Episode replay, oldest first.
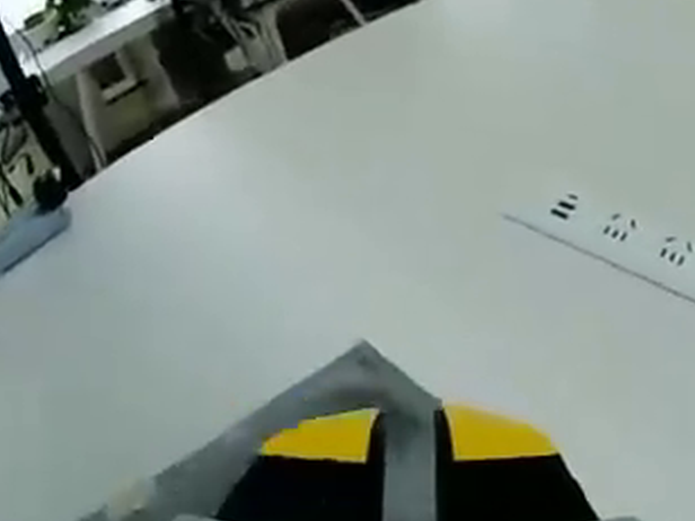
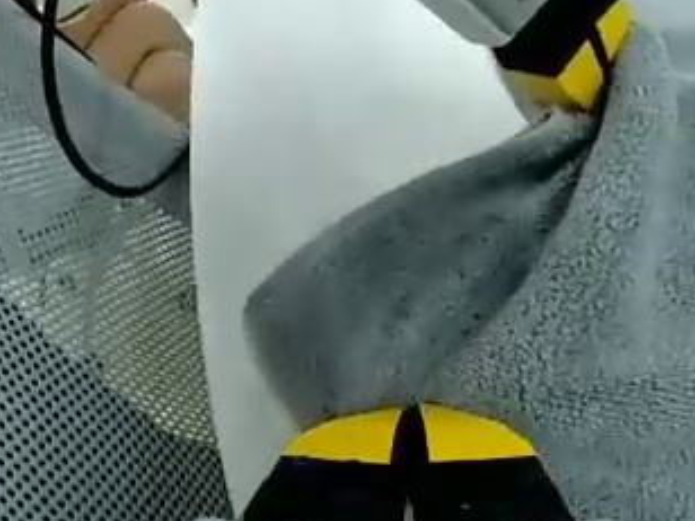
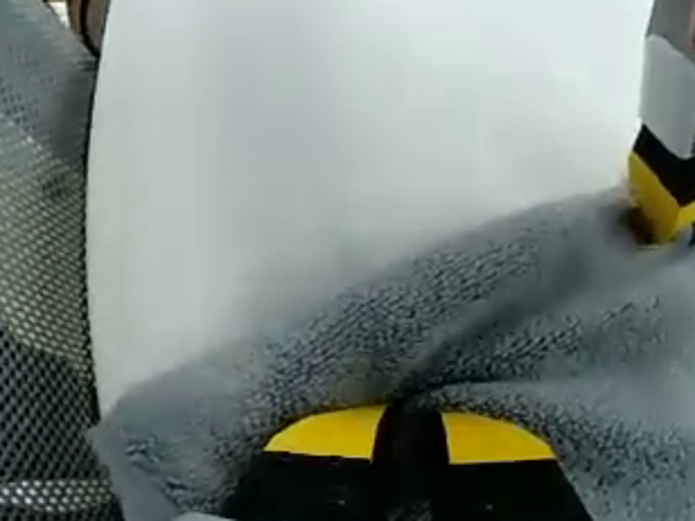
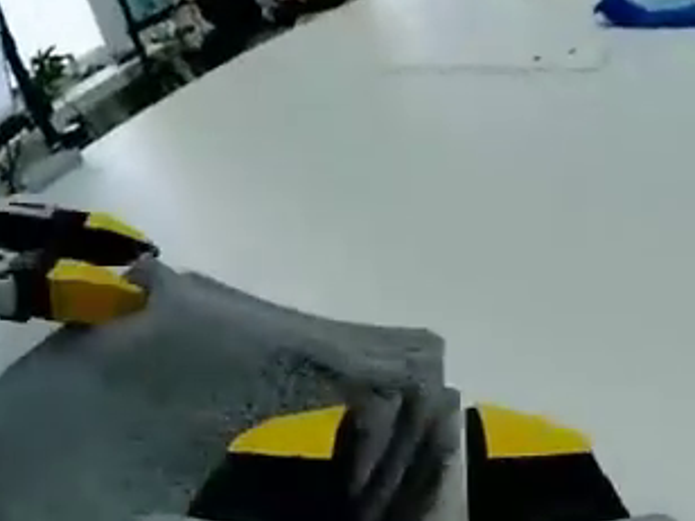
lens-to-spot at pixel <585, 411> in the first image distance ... 202 mm
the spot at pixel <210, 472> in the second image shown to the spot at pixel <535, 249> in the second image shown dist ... 124 mm
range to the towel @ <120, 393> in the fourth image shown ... 176 mm
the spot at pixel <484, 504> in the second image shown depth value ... 71 mm
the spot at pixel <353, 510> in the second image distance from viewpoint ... 73 mm
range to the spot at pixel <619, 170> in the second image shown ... 125 mm
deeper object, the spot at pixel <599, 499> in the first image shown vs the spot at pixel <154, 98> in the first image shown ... the spot at pixel <154, 98> in the first image shown
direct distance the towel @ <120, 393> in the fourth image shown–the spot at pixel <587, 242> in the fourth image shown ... 212 mm
